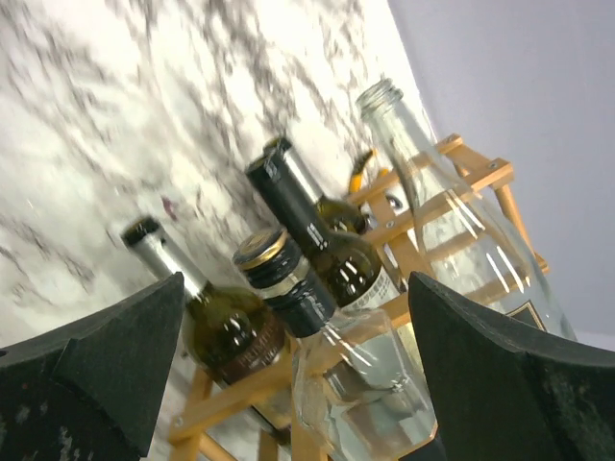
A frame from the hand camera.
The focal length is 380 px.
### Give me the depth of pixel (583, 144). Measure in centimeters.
57.6 centimeters

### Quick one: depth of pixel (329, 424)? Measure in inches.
8.1 inches

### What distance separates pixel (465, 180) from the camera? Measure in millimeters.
318 millimeters

